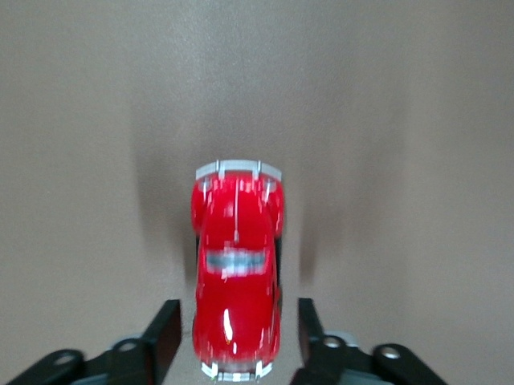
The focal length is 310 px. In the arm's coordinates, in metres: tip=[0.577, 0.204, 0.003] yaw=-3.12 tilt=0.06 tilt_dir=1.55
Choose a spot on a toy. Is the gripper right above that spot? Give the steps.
Toy: pixel (238, 194)
Where the gripper would land: (239, 313)
Offset right in the image ≈ 0.002 m
Offset up in the image ≈ 0.066 m
Image right, in the arm's axes = (cos(yaw), sin(yaw)) = (cos(-3.12), sin(-3.12)) = (-1.000, -0.022)
Image up, in the arm's axes = (-sin(yaw), cos(yaw)) = (0.022, -1.000)
Move = offset right * image right + offset up * image up = 0.002 * (-1.000, -0.022) + 0.066 * (0.022, -1.000) = (-0.001, -0.066) m
Goal = tip + move = (0.577, 0.204) + (-0.001, -0.066) = (0.576, 0.138) m
Distance to move = sqrt((-0.001)^2 + (-0.066)^2) = 0.066 m
Lined up (within 0.02 m)? 0.066 >= 0.02, so no
